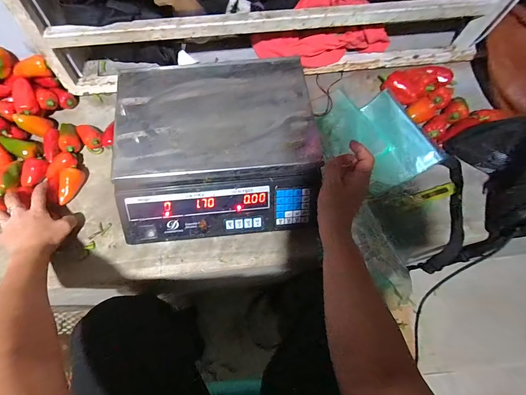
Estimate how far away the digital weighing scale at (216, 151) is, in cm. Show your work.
Opposite edges: (112, 153), (323, 153)
Real span ≈ 38.2 cm
Span in pixels = 323 − 112 = 211 px
Focal length ≈ 280 px
Distance = focal length × real span ÷ span in pixels = 280 × 38.2 ÷ 211 = 50.7 cm
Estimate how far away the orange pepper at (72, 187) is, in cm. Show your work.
Opposite edges: (67, 167), (67, 204)
Real span ≈ 6.8 cm
Span in pixels = 204 − 167 = 37 px
Distance = focal length × real span ÷ span in pixels = 280 × 6.8 ÷ 37 = 51.5 cm
